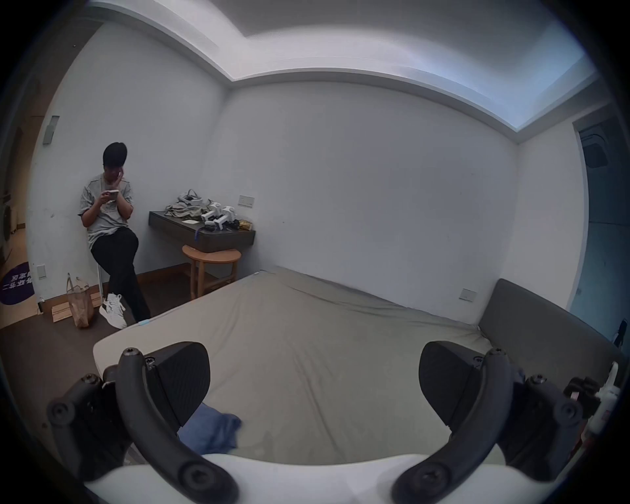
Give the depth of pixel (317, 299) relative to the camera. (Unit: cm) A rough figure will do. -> About 121 cm
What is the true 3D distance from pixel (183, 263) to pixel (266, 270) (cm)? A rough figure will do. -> About 123 cm
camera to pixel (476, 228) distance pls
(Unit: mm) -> About 1152 mm
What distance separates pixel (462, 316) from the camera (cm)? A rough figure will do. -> About 126 cm
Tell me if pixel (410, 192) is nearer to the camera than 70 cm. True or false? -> False
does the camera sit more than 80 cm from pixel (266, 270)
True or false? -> True
